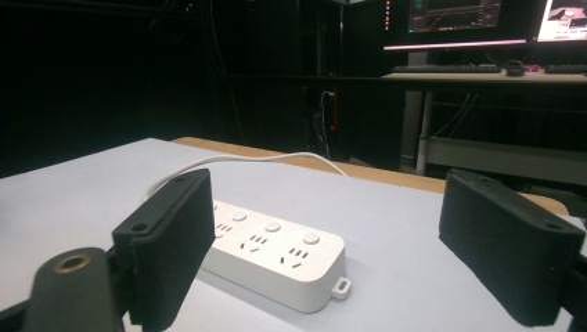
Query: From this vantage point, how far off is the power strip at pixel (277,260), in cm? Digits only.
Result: 24.4
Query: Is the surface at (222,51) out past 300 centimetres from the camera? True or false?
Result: false
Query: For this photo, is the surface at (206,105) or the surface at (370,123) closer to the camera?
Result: surface at (206,105)
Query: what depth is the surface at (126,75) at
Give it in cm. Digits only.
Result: 119.9
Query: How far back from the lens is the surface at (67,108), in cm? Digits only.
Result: 102.7
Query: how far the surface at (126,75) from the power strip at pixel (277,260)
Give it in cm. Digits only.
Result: 123.9
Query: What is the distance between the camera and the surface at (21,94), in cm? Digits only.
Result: 91.8
